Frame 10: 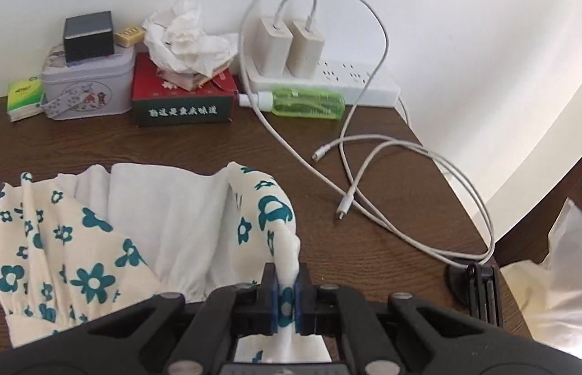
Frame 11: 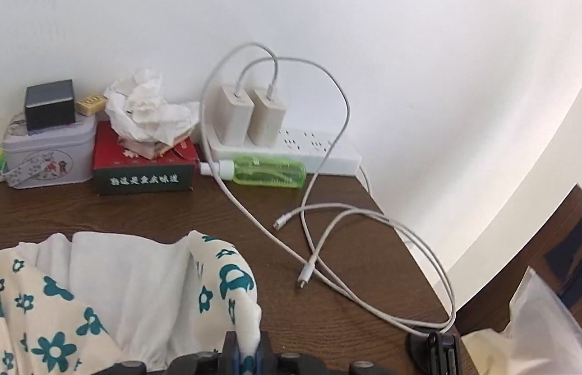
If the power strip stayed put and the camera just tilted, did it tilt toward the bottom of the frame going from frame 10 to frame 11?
no
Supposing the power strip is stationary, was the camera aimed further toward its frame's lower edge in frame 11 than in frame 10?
no
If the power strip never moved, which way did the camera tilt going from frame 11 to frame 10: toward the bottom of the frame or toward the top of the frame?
toward the bottom of the frame
